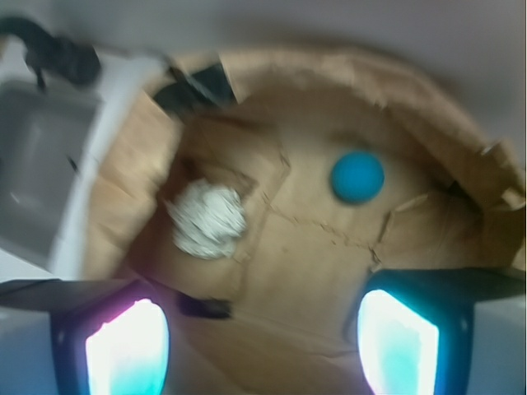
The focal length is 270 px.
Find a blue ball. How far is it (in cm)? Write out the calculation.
Location: (358, 176)
Edges: (331, 177), (384, 177)
Span in pixels = 384 - 331 = 53 px
True span ≈ 4.2 cm
Depth = focal length * true span / span in pixels = 270 * 4.2 / 53 = 21.4 cm
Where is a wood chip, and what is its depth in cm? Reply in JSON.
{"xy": [204, 307], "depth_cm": 23.6}
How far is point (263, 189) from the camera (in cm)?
23.8
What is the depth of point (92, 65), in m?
0.252
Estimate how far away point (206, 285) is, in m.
0.236
